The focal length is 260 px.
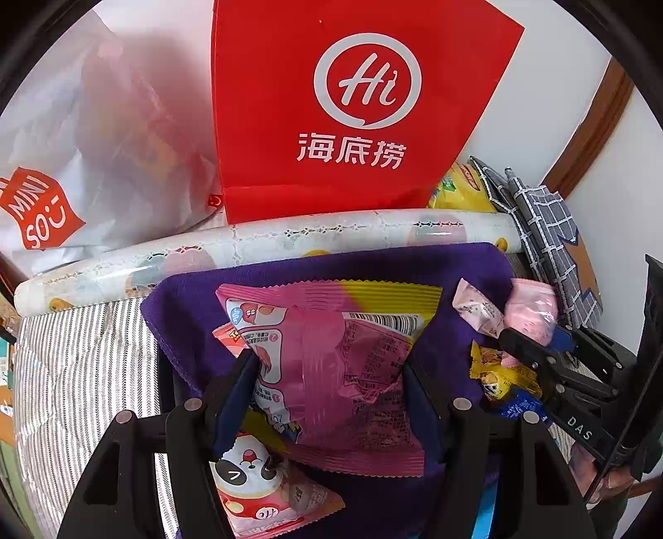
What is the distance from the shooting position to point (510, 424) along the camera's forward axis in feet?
0.199

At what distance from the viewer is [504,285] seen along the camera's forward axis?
0.233 meters

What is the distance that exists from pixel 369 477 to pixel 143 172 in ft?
0.901

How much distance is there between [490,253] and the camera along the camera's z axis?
0.796ft

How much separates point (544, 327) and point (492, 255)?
4.96 inches

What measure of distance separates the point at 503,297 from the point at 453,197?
0.134 m

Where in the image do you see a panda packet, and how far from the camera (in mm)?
(257,494), 83 mm

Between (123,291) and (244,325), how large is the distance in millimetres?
145

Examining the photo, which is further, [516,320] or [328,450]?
[516,320]

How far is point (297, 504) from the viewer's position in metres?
0.093

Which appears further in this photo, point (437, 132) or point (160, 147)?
point (437, 132)

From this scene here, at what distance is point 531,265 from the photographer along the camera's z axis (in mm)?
273

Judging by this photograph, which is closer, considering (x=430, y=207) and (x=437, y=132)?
(x=437, y=132)

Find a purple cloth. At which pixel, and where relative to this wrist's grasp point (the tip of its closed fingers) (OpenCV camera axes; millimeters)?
(311,270), offset (-11, -48, 60)

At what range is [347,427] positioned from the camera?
90 millimetres

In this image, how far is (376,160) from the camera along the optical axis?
0.204 meters

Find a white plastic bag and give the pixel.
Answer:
(83, 166)

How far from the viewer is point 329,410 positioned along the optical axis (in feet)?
0.288

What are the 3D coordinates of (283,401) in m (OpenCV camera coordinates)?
(-0.017, 0.044, 0.091)

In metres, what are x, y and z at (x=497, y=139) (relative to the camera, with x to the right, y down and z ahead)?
(0.297, -0.258, 0.311)
